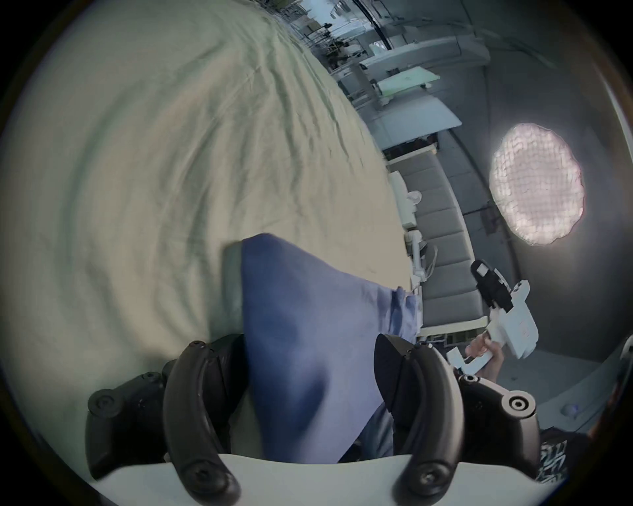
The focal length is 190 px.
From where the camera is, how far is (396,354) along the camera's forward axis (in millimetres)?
79

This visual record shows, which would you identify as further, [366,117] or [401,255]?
[366,117]

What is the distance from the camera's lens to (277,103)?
16.9cm

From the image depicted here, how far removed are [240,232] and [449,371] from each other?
12.7 cm

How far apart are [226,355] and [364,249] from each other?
250 millimetres

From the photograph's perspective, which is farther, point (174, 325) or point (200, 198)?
point (200, 198)

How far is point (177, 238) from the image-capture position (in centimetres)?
7.1

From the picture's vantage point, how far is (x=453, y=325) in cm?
70.9

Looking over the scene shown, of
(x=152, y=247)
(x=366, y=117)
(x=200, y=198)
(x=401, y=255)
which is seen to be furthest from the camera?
(x=366, y=117)

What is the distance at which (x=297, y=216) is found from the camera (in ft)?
0.51

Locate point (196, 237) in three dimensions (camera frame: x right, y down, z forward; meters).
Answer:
(-0.059, -0.008, 0.080)

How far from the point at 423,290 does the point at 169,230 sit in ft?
3.50

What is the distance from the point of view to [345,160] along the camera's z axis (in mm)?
325

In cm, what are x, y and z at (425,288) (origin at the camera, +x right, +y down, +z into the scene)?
(58.5, 18.6, 89.0)

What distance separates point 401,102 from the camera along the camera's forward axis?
2.69 metres

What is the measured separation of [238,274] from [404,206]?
3.036 ft

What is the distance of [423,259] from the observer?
3.037ft

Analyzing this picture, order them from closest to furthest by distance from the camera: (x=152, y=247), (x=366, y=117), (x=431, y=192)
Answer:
1. (x=152, y=247)
2. (x=431, y=192)
3. (x=366, y=117)

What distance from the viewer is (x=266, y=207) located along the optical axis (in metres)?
0.13

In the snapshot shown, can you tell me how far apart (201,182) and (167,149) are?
0.097 ft

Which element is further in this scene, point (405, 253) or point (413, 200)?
point (413, 200)

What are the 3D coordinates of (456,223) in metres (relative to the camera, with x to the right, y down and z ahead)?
(0.792, -0.171, 0.867)

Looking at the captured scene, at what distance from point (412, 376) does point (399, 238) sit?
2.249 feet
